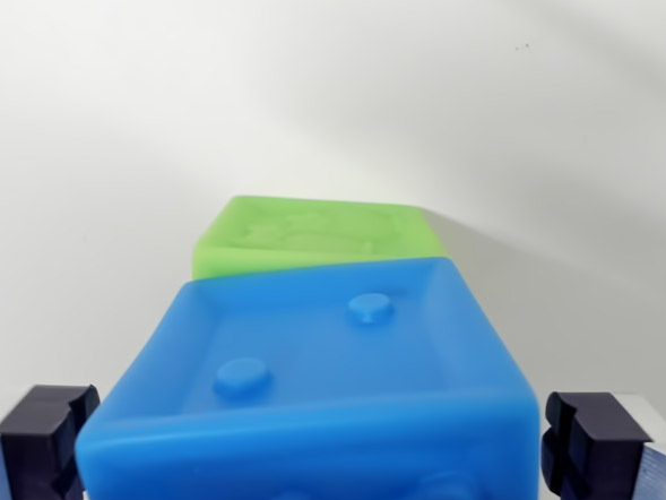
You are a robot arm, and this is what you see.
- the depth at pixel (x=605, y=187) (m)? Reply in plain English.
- Maybe 0.161 m.
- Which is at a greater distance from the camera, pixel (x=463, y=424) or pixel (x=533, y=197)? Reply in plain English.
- The more distant is pixel (x=533, y=197).
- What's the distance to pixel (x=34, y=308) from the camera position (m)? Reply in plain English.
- Looks like 0.170 m.
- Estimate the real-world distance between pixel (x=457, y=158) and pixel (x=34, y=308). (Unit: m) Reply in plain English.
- Around 0.130 m, point to point.
